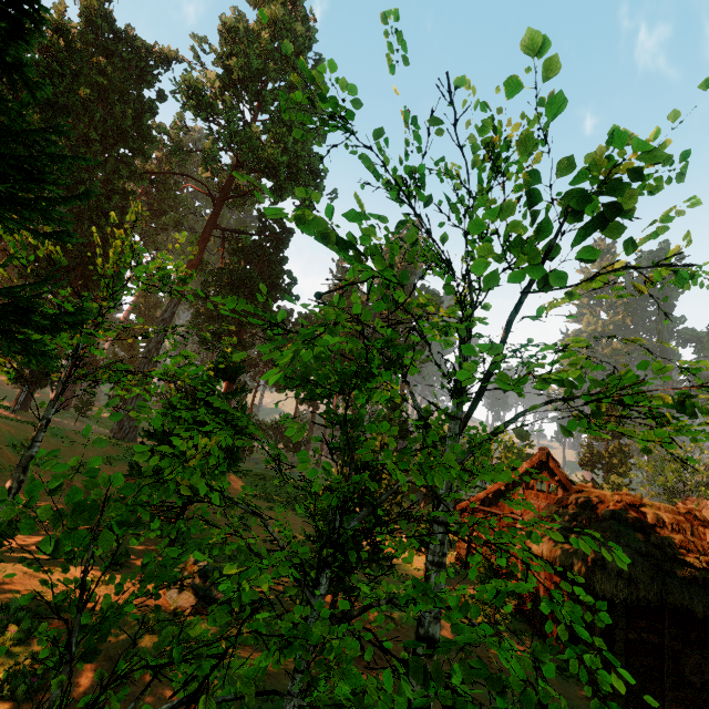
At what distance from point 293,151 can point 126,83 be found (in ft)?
54.2

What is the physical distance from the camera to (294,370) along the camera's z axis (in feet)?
17.1

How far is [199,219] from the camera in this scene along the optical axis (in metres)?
73.8

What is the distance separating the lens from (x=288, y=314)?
184 feet

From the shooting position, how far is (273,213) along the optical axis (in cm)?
444

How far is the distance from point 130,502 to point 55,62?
31809 millimetres

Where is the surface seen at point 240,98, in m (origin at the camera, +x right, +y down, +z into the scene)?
(-11.57, -26.13, 36.12)

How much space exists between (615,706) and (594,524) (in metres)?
15.0

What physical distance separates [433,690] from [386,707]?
2.04 ft

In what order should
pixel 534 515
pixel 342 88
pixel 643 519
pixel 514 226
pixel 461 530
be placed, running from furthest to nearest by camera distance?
pixel 534 515 → pixel 643 519 → pixel 514 226 → pixel 342 88 → pixel 461 530

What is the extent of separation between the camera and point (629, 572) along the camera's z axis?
38.7 ft

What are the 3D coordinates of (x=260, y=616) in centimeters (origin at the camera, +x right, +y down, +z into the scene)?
(-87, 245, 331)

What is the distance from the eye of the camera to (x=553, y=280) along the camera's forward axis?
18.0 feet

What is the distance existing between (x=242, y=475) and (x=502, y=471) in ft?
96.6

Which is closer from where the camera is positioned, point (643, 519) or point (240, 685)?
point (240, 685)

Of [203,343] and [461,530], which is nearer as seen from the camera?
[461,530]

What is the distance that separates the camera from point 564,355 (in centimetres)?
518

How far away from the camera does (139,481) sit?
2.93 meters

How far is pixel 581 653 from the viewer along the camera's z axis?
8.59 ft

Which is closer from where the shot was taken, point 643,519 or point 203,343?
point 643,519

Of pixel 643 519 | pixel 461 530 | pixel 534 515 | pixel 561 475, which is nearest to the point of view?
pixel 461 530

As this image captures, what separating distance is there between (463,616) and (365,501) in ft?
27.2

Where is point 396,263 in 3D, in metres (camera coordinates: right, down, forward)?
(7.78, -17.11, 66.38)
